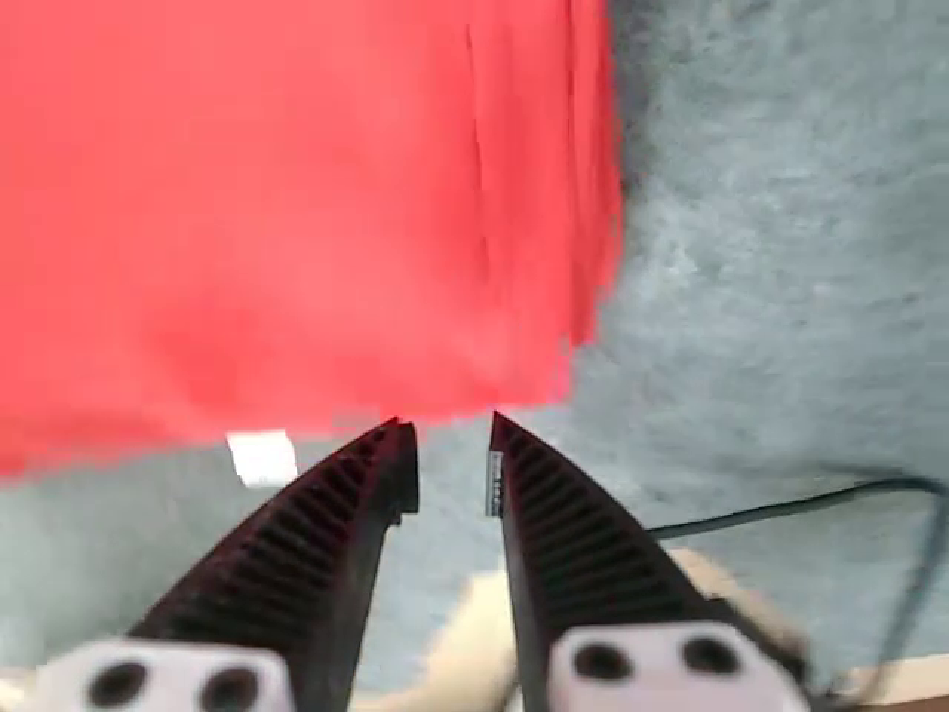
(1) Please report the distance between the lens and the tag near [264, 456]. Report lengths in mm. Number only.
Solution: 201
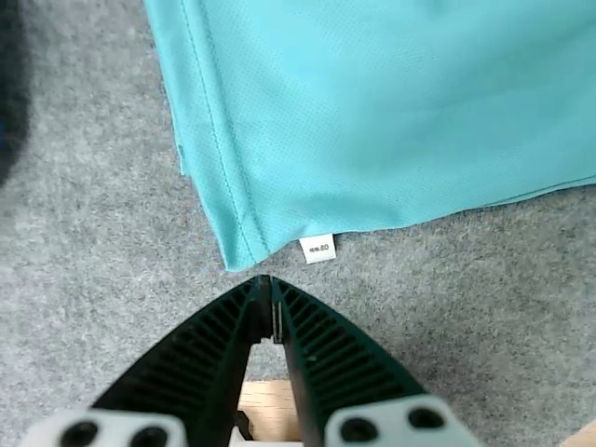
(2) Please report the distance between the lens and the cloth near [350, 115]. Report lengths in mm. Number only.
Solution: 170
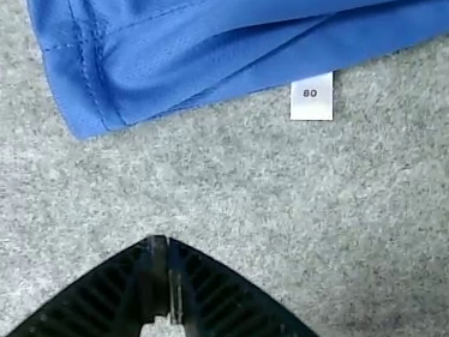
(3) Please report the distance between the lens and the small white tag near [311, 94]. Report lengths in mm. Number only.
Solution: 190
